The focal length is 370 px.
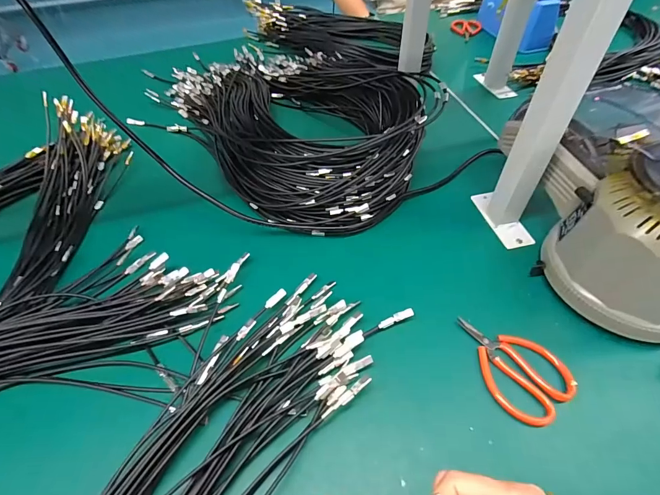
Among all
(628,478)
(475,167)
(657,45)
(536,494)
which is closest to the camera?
(536,494)

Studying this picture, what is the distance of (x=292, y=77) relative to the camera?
0.69 metres

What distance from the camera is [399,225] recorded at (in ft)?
1.56

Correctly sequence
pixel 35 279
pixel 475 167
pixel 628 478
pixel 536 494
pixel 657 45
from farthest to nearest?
1. pixel 657 45
2. pixel 475 167
3. pixel 35 279
4. pixel 628 478
5. pixel 536 494

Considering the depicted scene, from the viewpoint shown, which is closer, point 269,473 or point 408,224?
point 269,473

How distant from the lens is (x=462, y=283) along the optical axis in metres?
0.42

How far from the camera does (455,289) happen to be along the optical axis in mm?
416

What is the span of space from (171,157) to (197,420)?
1.389ft

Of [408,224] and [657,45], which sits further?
[657,45]

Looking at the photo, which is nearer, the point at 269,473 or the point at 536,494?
the point at 536,494

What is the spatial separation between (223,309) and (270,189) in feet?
0.57

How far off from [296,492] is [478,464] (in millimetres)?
153

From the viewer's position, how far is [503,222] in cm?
47.0

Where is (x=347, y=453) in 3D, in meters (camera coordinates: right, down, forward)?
(0.015, 0.180, 0.320)

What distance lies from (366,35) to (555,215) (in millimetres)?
660

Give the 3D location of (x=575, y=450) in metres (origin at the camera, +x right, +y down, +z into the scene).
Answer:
(0.210, 0.174, 0.314)

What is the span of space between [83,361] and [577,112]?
652 millimetres

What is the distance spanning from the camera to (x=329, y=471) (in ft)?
1.03

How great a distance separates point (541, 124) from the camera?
36.6 cm

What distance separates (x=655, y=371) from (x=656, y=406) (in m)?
0.04

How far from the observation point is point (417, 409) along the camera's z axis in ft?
1.12

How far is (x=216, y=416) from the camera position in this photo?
1.127ft

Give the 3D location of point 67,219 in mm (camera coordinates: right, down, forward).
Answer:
(-367, -39, 514)
